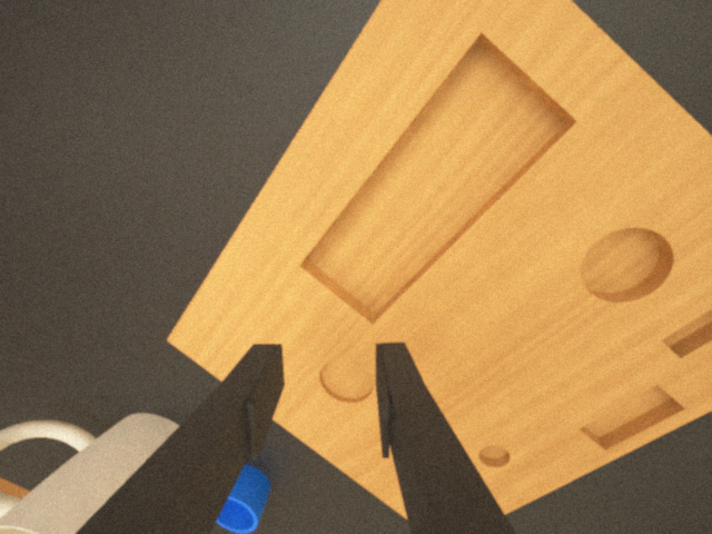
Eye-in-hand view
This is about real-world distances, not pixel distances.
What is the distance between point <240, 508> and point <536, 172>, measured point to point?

Roughly 265 millimeters.

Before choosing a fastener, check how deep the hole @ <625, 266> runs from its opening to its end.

Roughly 8 millimeters.

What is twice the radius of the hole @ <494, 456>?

Roughly 15 millimeters.

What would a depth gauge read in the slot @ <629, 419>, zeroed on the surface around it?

Roughly 7 millimeters.

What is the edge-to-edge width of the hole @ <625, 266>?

Roughly 29 millimeters.

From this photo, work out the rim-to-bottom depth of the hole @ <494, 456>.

Roughly 5 millimeters.

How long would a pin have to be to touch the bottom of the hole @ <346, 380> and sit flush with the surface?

Roughly 3 millimeters.

